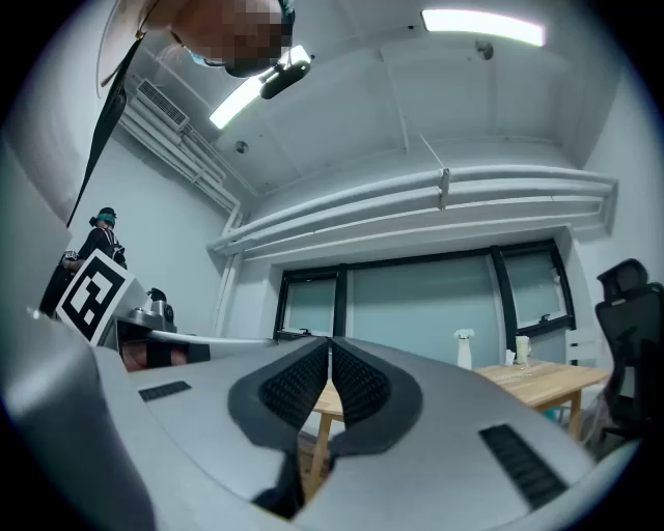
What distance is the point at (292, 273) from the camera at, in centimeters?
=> 208.3 centimeters, roughly.
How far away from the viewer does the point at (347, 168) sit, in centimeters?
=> It's about 196.3 centimeters away.
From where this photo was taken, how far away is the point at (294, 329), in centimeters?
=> Depth: 180.2 centimeters.
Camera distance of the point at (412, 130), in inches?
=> That's 58.0 inches.
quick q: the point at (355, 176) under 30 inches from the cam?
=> Nope.
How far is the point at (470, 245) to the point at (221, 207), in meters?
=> Close to 3.485 meters.
